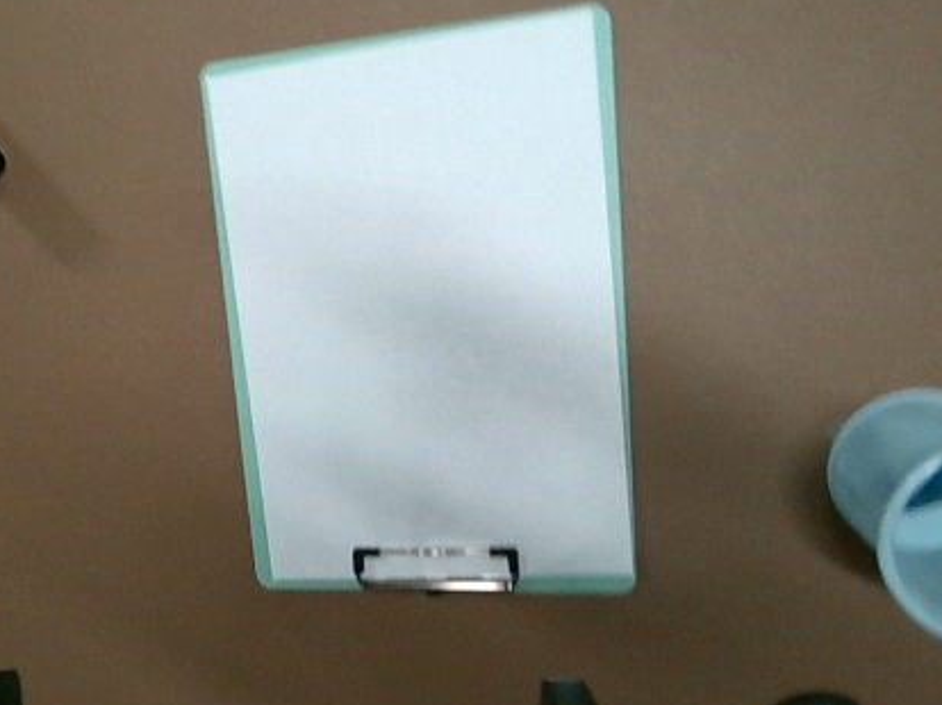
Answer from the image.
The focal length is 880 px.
### what is distance of the clipboard @ (419, 180) to the camera
Measure in cm. Round it. Use a full sentence.
Measured from the camera, the clipboard @ (419, 180) is 47 centimetres away.

### Measured side to side, is the clipboard @ (419, 180) larger than 10 centimetres?
yep

